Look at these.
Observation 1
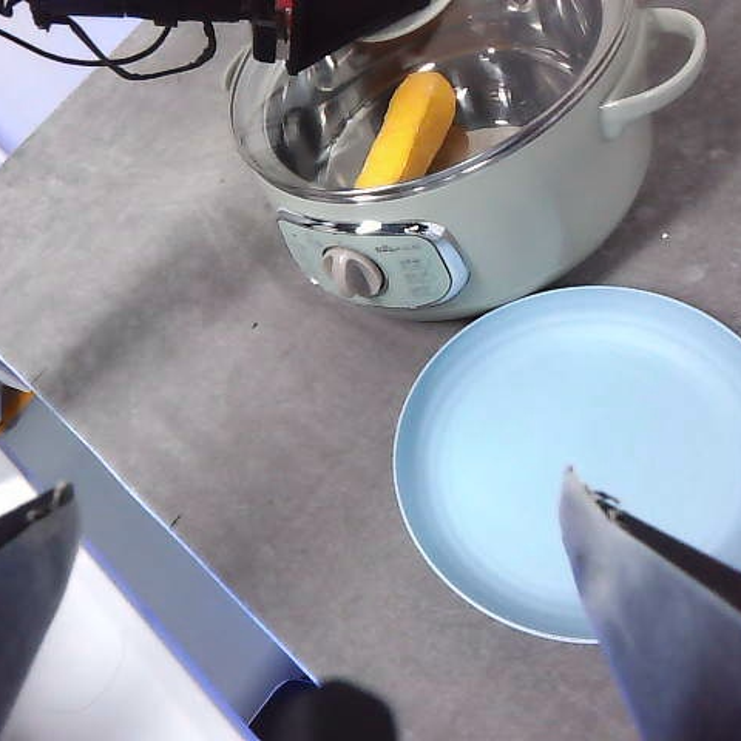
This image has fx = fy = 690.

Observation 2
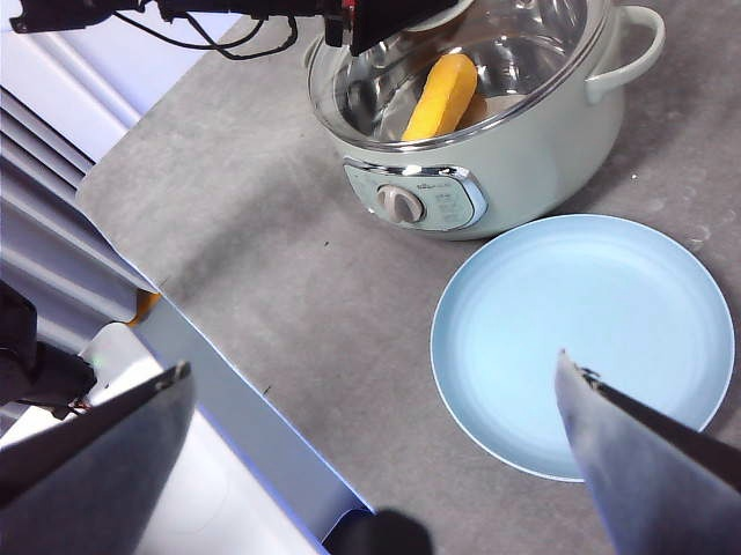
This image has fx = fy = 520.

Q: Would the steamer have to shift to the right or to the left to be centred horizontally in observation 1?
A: left
